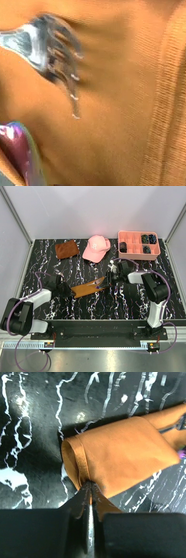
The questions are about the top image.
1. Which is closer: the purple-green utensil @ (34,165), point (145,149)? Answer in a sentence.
Of the two, the purple-green utensil @ (34,165) and point (145,149), the one nearest the camera is point (145,149).
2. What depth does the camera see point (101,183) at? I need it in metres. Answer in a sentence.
Point (101,183) sits 0.133 metres from the camera.
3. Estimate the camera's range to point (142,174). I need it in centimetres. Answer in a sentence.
From where the picture was taken, point (142,174) is about 11.4 centimetres away.
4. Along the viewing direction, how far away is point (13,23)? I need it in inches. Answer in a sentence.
Point (13,23) lies at roughly 6.4 inches from the camera.
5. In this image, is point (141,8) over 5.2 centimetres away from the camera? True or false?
true
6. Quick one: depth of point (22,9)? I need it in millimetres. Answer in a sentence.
Looking through the camera, point (22,9) is about 158 millimetres away.
